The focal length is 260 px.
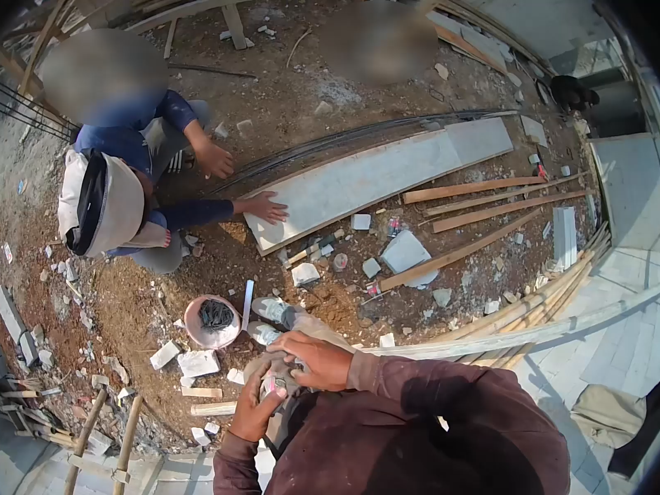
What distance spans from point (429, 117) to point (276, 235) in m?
1.228

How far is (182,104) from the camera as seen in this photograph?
24.28 inches

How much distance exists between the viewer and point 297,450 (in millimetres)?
265

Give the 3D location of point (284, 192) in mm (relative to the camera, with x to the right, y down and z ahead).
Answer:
(-199, -242, 1090)

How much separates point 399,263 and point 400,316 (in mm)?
308

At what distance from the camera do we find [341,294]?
4.216 ft

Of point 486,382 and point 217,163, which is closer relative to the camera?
point 486,382

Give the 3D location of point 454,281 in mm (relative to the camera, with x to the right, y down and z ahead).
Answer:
(779, 202, 1440)

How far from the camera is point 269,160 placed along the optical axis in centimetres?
114.1

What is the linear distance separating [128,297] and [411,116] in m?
1.916

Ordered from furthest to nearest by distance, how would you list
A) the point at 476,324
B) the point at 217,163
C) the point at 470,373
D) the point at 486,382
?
the point at 476,324 > the point at 217,163 > the point at 470,373 > the point at 486,382

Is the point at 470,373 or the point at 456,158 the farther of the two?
the point at 456,158

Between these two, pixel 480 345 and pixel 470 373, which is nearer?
pixel 470 373

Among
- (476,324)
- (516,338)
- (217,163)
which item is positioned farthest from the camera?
(476,324)

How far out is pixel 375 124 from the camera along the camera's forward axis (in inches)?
51.29

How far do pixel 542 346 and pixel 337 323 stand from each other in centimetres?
168.4

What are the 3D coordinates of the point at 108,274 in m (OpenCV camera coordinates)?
(-1.183, 0.117, 0.974)

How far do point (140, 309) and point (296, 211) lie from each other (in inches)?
37.67

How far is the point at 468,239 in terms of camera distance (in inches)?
57.26

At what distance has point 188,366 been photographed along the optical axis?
1.044 meters

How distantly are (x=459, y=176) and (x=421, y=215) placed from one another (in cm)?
43.8

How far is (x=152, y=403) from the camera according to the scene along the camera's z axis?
1.059 m

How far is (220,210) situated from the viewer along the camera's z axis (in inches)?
43.25
